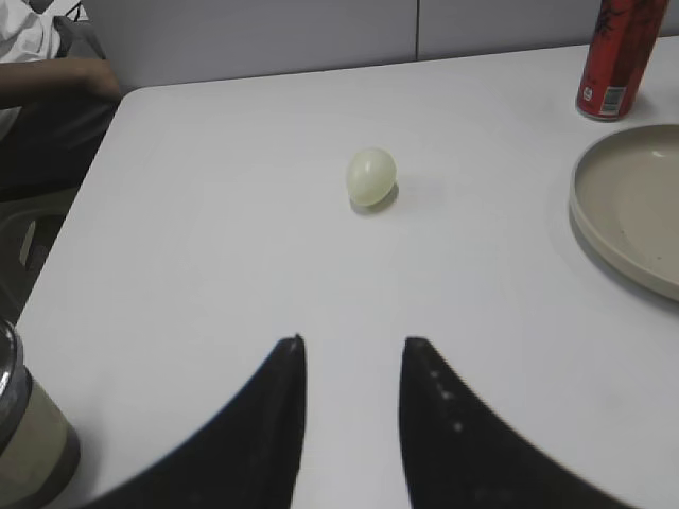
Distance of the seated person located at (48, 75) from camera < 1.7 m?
yes

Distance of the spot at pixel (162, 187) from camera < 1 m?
yes

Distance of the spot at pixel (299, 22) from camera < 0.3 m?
no

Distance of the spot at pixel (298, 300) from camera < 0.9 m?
yes

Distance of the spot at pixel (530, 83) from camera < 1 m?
yes

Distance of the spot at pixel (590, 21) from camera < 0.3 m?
no

